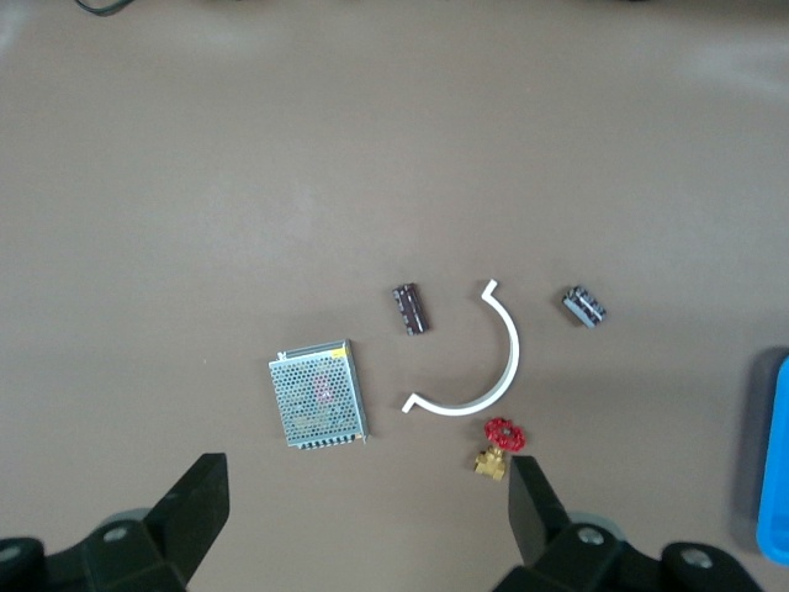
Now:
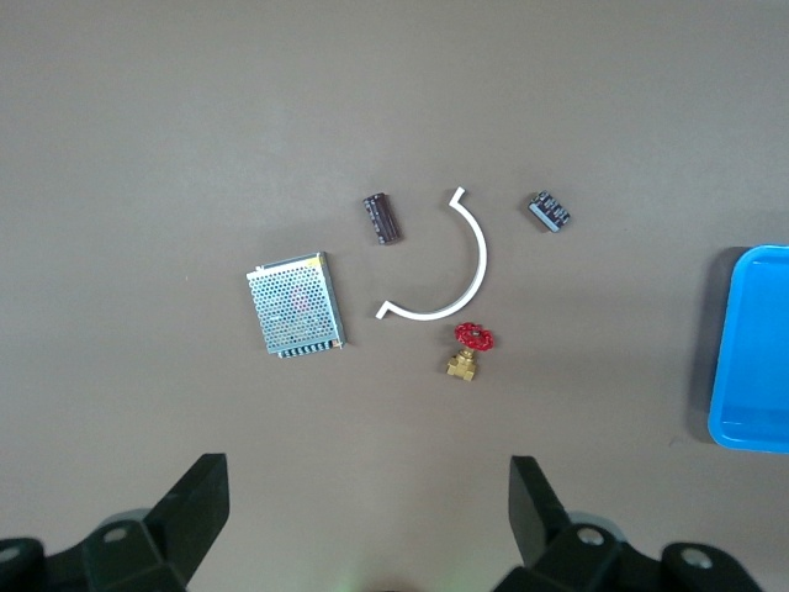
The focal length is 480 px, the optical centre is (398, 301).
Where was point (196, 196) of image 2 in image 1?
[219, 279]
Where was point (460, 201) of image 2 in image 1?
[492, 294]
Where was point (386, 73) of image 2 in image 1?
[419, 163]
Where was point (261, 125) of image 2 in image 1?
[290, 210]
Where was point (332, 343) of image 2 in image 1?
[355, 436]
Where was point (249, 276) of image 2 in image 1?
[271, 365]
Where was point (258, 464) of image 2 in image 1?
[269, 561]
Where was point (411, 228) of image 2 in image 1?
[440, 319]
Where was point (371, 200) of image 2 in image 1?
[401, 290]
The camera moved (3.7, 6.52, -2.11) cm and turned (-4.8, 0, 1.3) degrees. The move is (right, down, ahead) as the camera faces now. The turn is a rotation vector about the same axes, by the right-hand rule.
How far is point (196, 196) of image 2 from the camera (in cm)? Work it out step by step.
Match in image 1: (219, 279)
Lens distortion: small
With the camera's turn undone = (219, 279) rotated by (4.8, 0, -1.3) degrees = (217, 243)
Shift in y = 243 - 196 = 47 px
Pixels from centre = 243 - 301 = -58 px
Depth = (focal length * move down - pixels from centre * move ahead) / shift = (480 * 6.52 - (-58) * (-2.11)) / 47 = (3129.6 - 122.38) / 47 = 3007.22 / 47 = 64.0 cm
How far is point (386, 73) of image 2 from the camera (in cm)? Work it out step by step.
Match in image 1: (419, 163)
Lens distortion: small
With the camera's turn undone = (419, 163) rotated by (4.8, 0, -1.3) degrees = (416, 118)
Shift in y = 118 - 73 = 45 px
Pixels from centre = 118 - 301 = -183 px
Depth = (focal length * move down - pixels from centre * move ahead) / shift = (480 * 6.52 - (-183) * (-2.11)) / 45 = (3129.6 - 386.13) / 45 = 2743.47 / 45 = 61.0 cm
